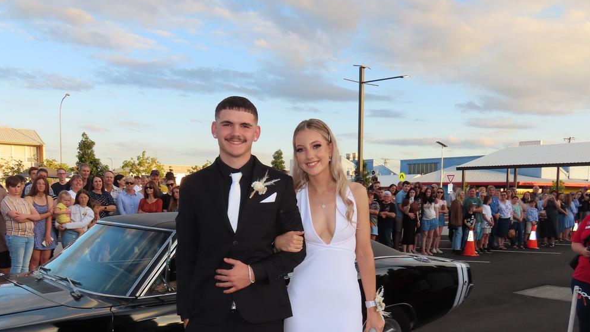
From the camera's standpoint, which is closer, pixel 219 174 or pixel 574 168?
pixel 219 174

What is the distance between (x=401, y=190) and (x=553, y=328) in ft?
20.7

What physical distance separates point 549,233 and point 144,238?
47.1 feet

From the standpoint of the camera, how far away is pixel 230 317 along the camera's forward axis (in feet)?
6.59

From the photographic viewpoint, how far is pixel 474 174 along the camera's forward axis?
194 feet

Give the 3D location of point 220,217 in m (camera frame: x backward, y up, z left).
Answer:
(-2.04, -0.22, 0.32)

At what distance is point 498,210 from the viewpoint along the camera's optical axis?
12846 mm

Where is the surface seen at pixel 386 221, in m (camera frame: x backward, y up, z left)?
(-10.60, -1.25, -2.06)

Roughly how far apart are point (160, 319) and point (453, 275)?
290 centimetres

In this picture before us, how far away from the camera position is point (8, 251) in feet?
21.6

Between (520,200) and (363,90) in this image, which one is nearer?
(520,200)

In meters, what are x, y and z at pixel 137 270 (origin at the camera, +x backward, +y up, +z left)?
(-3.03, -0.67, 1.01)

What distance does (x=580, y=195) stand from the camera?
63.0 ft

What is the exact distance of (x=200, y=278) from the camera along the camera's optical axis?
79.8 inches

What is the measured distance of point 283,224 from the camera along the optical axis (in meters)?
2.15

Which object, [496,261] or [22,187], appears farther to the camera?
[496,261]

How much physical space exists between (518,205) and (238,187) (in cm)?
1321

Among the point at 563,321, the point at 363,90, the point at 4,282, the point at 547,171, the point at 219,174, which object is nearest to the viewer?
the point at 219,174

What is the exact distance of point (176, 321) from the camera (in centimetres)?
284

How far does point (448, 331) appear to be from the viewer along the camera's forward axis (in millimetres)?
5427

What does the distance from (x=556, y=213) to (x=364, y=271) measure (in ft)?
47.7

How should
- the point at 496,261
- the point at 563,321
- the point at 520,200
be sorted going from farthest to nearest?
the point at 520,200 → the point at 496,261 → the point at 563,321

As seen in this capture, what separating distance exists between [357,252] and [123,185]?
7738mm
